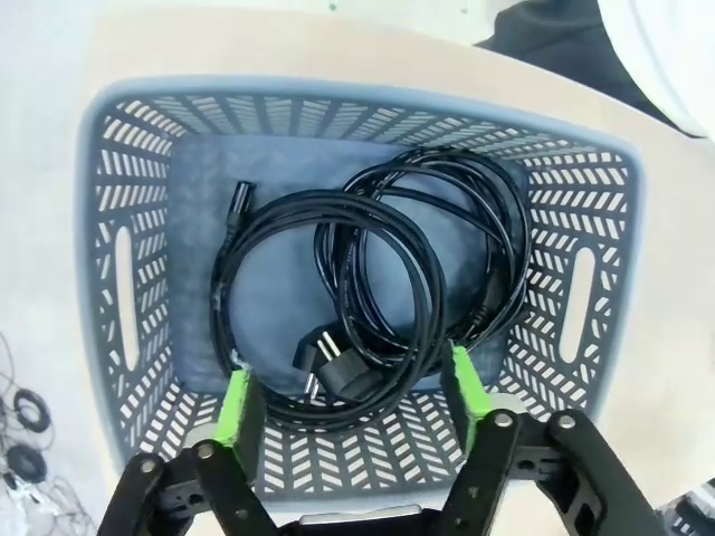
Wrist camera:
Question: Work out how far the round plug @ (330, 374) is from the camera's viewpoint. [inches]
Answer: Maybe 10.8 in.

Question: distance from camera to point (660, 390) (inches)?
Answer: Around 16.7 in.

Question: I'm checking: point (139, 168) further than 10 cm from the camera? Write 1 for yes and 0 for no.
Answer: 1

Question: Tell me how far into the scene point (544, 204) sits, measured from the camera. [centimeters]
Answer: Its depth is about 29.2 cm.

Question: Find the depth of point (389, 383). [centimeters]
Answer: Estimated at 27.0 cm.

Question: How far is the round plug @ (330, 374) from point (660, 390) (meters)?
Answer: I get 0.462 m.

